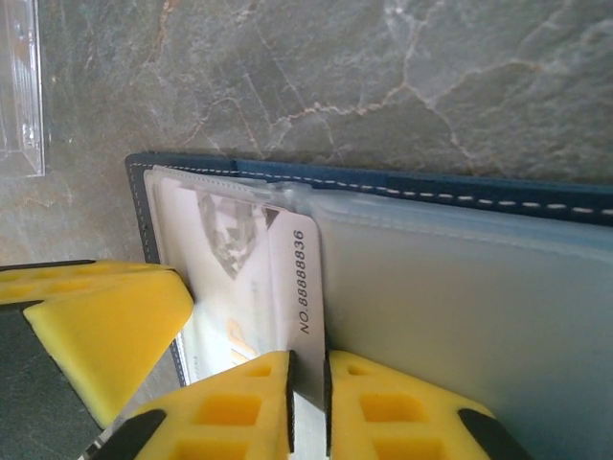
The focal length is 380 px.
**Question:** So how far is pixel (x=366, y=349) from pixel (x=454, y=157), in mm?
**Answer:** 44mm.

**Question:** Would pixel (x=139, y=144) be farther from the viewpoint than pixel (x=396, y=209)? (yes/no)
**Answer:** Yes.

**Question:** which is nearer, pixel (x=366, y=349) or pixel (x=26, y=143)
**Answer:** Pixel (x=366, y=349).

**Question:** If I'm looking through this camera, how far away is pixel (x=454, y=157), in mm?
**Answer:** 61mm.

